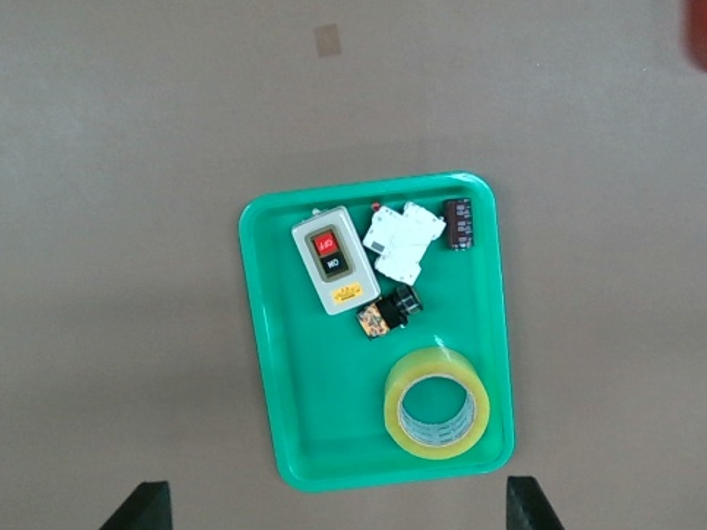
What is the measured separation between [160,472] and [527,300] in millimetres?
465

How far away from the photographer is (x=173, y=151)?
0.600 m

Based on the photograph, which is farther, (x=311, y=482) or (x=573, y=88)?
(x=311, y=482)

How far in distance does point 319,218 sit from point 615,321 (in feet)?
1.129

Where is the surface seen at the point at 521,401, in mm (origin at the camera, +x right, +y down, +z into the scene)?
(192, 156, 634)

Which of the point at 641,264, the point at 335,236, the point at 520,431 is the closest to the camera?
the point at 335,236

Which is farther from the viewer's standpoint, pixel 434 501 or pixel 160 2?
pixel 434 501

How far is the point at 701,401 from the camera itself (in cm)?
62.5

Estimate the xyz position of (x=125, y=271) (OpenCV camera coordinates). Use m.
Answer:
(-0.247, 0.007, 0.624)

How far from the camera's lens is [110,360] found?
64.2 centimetres

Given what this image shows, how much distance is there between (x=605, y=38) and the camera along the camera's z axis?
56.5 cm

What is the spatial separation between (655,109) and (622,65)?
0.057 meters

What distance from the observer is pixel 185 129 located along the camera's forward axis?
1.954ft

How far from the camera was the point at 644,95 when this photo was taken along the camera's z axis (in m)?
0.572

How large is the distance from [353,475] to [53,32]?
0.559m

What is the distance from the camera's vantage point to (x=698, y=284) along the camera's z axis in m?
0.603

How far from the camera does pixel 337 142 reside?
0.592 meters
